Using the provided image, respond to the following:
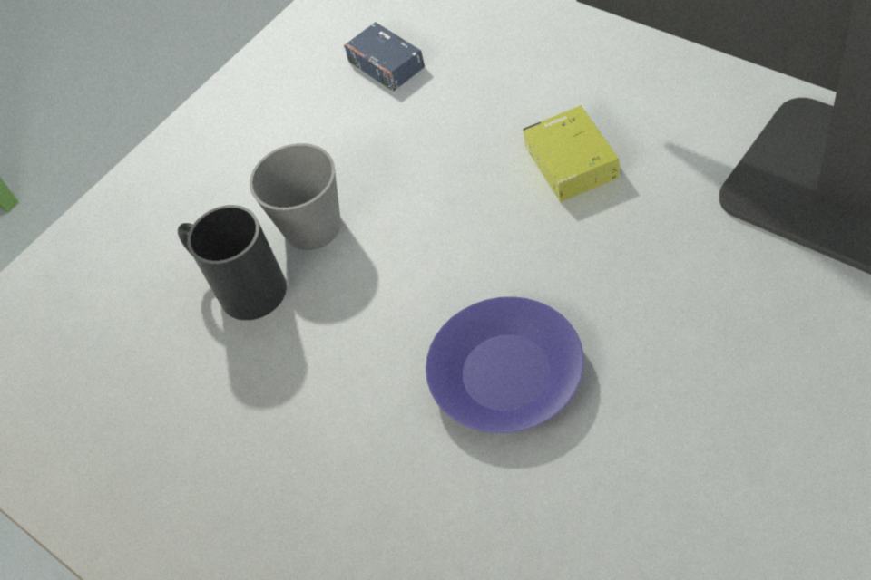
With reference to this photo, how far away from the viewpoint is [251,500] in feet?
3.118

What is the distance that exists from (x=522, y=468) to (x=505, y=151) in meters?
0.366

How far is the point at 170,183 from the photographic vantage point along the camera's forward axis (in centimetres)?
119.0

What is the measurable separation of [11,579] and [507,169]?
1204 mm

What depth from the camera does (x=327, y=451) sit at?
96.6cm

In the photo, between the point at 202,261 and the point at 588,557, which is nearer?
the point at 588,557

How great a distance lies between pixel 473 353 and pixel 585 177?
0.219 meters

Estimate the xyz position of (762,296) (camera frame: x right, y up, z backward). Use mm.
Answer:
(299, -6, -987)

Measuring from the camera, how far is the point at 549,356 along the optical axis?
980 mm

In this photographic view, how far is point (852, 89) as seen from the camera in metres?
0.906

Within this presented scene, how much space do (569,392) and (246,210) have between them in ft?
1.140

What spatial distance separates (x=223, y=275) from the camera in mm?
1004

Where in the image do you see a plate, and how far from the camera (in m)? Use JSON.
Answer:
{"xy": [504, 364], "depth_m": 0.984}

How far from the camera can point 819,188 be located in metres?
1.020

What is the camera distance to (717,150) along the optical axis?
1.093 m

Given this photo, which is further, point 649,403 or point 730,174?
point 730,174

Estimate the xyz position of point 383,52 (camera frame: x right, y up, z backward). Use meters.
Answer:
(-0.059, 0.269, -1.218)

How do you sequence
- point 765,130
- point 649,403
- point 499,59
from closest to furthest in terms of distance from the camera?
point 649,403
point 765,130
point 499,59
